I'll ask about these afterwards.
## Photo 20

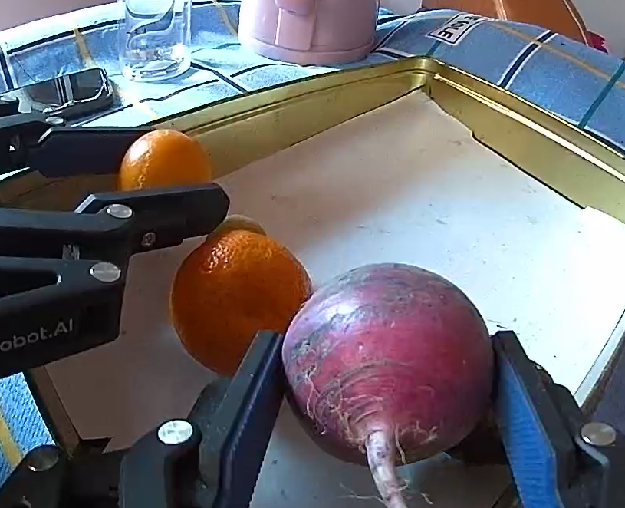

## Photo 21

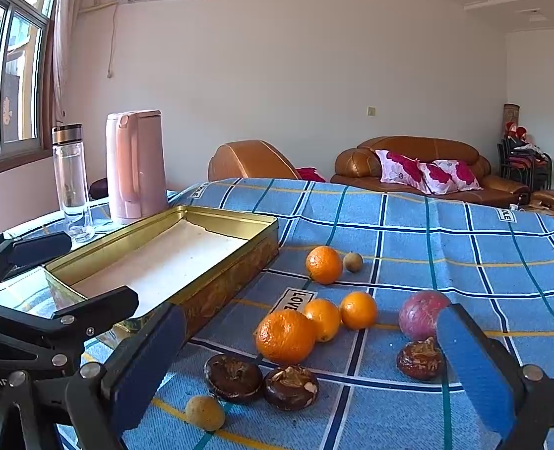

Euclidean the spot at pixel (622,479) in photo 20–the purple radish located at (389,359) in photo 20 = 0.051 meters.
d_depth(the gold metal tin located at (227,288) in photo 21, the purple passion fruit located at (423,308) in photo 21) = 0.094 meters.
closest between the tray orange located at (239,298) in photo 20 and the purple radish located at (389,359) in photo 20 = The purple radish.
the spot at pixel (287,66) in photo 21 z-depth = 2.519 meters.
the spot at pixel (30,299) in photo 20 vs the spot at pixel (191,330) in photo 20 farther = The spot at pixel (191,330) in photo 20.
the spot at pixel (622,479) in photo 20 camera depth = 0.058 meters.
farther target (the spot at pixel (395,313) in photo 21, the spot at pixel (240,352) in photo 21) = The spot at pixel (395,313) in photo 21.
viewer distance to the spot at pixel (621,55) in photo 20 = 2.039 meters.
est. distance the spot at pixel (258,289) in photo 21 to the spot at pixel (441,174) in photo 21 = 2.691 meters.
